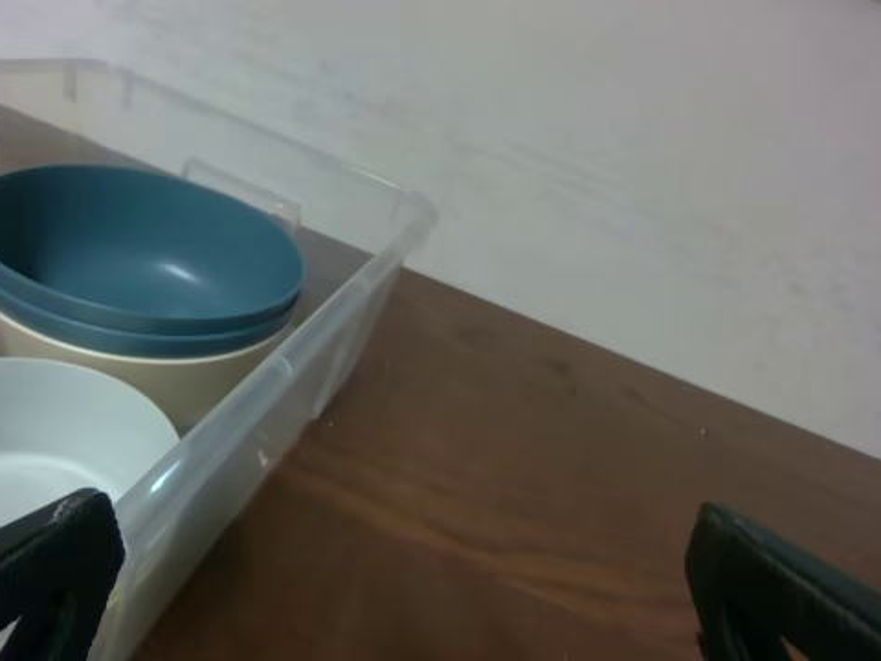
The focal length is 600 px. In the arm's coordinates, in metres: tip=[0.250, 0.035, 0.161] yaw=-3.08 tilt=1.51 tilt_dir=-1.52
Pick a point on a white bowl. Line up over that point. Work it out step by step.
White bowl: pixel (186, 384)
Going straight down, the gripper lands: below the image
Error right in the image ≈ -0.075 m
Error up in the image ≈ 0.168 m
Image right, in the arm's axes = (cos(yaw), sin(yaw)) = (cos(-3.08), sin(-3.08)) = (-0.998, -0.062)
Image up, in the arm's axes = (-sin(yaw), cos(yaw)) = (0.062, -0.998)
Move = error right * image right + error up * image up = -0.075 * (-0.998, -0.062) + 0.168 * (0.062, -0.998) = (0.085, -0.163) m
Target = tip + move = (0.250, 0.035) + (0.085, -0.163) = (0.335, -0.128) m
Length of the move = sqrt(0.085^2 + (-0.163)^2) = 0.184 m
Lined up before the move (within 0.02 m)? 0.184 >= 0.02, so no
